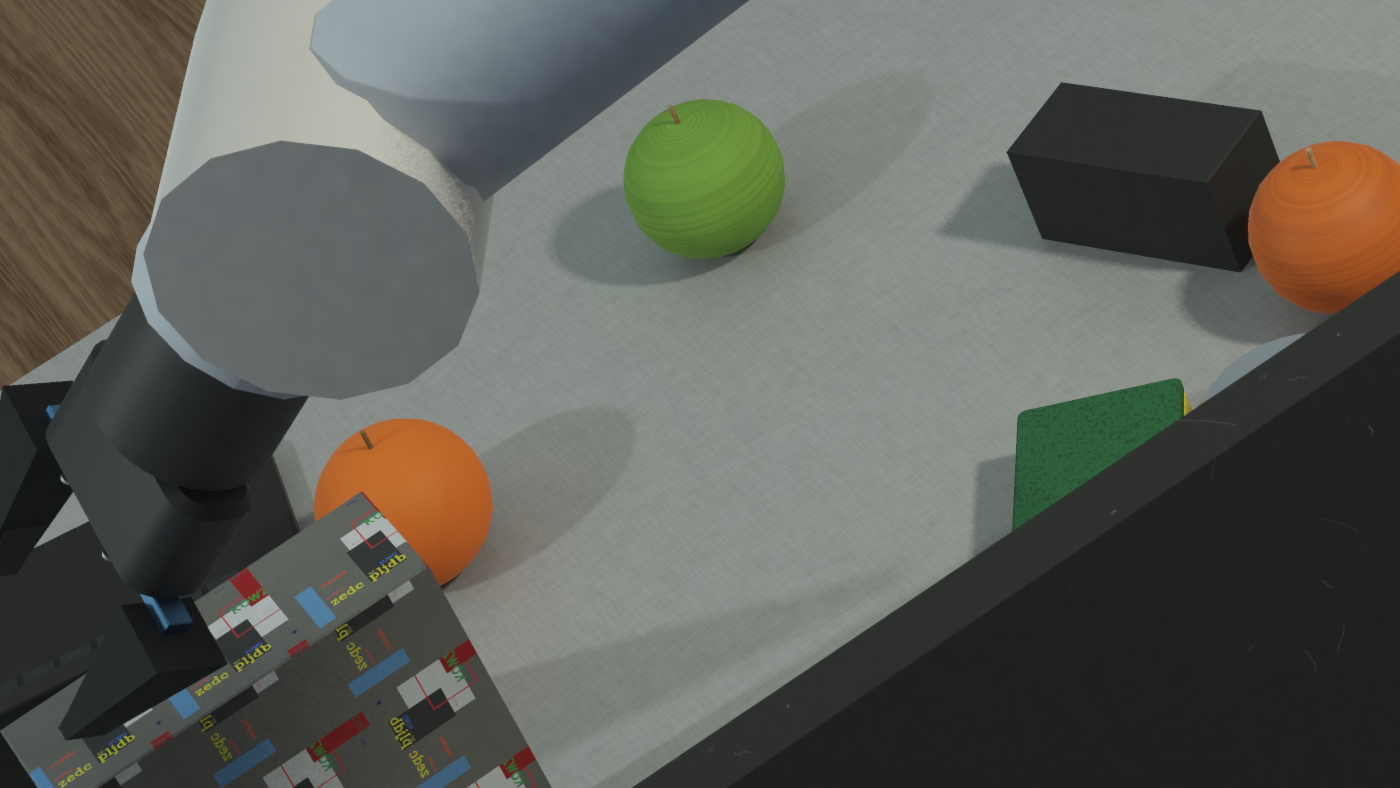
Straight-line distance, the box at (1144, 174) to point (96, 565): 0.53 meters.
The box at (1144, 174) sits 2.00 meters from the camera.
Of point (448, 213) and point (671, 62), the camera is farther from point (671, 62).
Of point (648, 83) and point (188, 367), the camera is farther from point (648, 83).
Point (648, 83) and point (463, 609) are 0.37 meters apart.
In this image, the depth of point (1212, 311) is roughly 2.00 meters.
